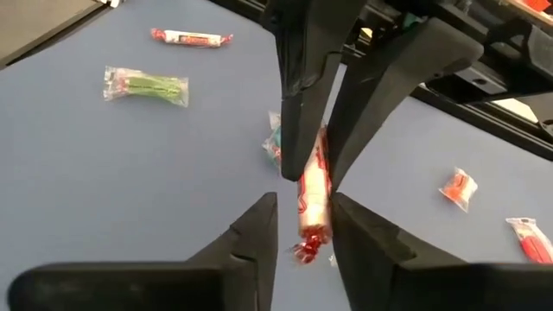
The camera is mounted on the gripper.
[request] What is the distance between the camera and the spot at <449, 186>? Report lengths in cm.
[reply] The camera is 33.0 cm from the spot at <449, 186>.
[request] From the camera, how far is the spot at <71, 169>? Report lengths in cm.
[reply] It's about 19.8 cm away.
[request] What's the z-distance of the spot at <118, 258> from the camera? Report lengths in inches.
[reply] Approximately 6.9 in.
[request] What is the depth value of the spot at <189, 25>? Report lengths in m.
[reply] Estimated at 0.342 m.
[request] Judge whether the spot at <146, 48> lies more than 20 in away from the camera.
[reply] no
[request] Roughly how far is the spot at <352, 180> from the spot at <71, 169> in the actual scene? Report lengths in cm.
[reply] Looks like 24.0 cm.
